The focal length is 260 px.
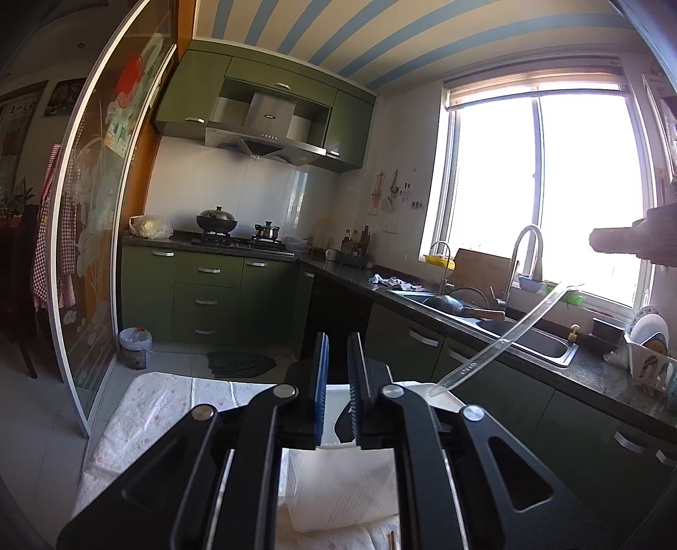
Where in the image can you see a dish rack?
[647, 359]

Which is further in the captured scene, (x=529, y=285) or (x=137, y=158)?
(x=137, y=158)

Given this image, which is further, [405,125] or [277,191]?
[277,191]

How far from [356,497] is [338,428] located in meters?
0.07

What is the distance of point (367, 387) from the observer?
0.08 metres

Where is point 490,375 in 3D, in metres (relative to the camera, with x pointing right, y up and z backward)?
(0.433, -0.275, -0.604)

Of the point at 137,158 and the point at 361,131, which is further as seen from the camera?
the point at 361,131

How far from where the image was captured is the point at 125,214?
1268 mm

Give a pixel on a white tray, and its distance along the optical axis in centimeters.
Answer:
[334, 406], 19.7 centimeters

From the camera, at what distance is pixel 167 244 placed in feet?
4.59

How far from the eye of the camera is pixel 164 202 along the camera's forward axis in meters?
1.75

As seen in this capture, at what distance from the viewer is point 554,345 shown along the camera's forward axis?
2.423ft

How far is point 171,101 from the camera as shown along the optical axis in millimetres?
1262

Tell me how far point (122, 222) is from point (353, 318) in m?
1.56

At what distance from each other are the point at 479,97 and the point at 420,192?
853mm

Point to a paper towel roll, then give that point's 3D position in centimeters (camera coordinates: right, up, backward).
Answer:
[342,486], at (0.5, -15.6, -14.8)

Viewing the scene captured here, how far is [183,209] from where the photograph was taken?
72.57 inches

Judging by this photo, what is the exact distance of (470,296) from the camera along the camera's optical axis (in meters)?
1.15

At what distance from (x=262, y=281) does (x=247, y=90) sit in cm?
155.3

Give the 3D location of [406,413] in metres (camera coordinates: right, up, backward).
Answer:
(0.021, -0.040, -0.068)
